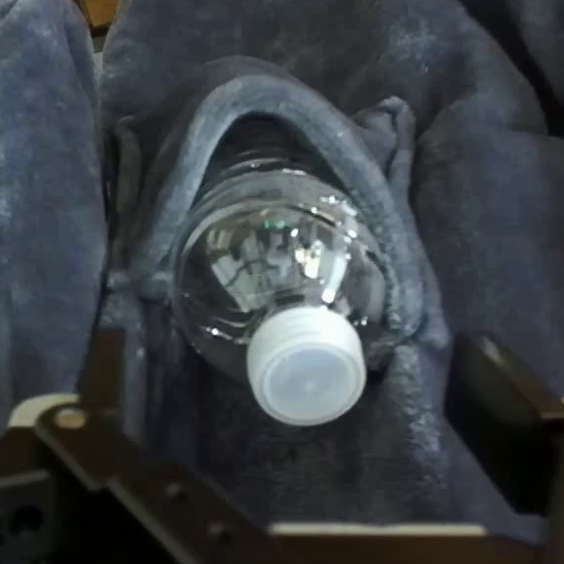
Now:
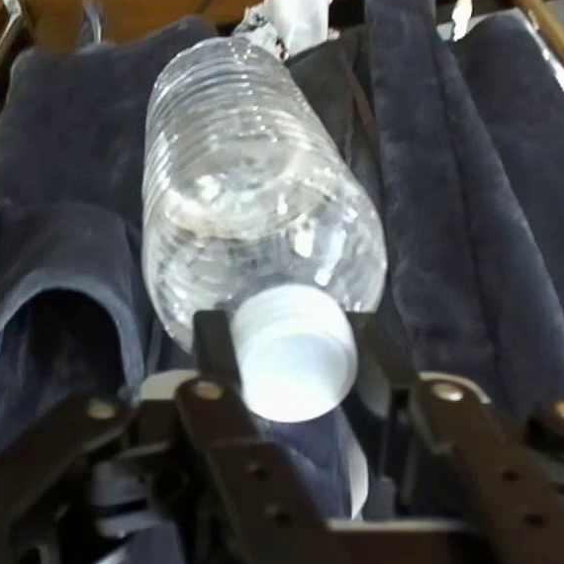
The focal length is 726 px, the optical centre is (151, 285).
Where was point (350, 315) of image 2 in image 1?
moved
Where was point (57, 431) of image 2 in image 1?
on the gripper
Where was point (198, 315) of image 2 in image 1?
moved
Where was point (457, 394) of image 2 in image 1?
on the gripper
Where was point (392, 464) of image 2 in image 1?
on the gripper
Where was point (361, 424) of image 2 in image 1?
on the gripper
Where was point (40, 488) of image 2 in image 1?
on the gripper
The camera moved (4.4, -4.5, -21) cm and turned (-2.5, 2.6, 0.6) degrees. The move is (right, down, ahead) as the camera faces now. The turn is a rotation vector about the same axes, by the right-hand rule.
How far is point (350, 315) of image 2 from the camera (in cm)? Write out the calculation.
Match in image 1: it moved, so can't triangulate
Estimated depth ≈ 16.7 cm
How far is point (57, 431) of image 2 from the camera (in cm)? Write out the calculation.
Match in image 1: it moves with the camera, so can't triangulate
Estimated depth ≈ 11.5 cm
